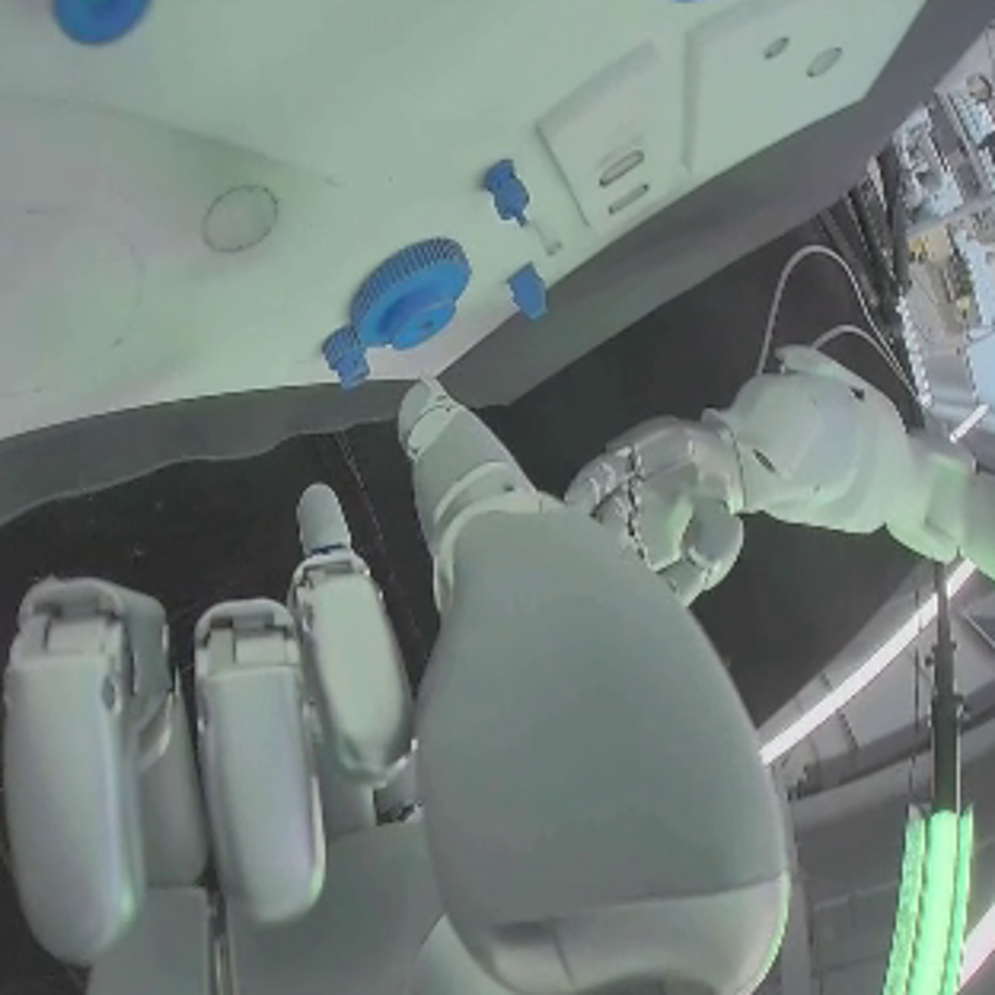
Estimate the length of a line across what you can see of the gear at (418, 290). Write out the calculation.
True size ≈ 5.8 cm
Endpoints: (364, 345), (461, 248)
Size in the image = sqrt((461 - 364)^2 + (345 - 248)^2) = 137 px
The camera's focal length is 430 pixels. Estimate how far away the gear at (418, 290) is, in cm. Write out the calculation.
Distance from the camera = focal length * true size / size in the image = 430 * 5.8 / 137 = 18.2 cm
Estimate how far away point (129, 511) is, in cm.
59.0
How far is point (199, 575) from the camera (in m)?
0.690
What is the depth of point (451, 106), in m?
0.100
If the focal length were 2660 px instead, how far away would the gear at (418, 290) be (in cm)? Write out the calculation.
Distance from the camera = focal length * true size / size in the image = 2660 * 5.8 / 137 = 112.6 cm
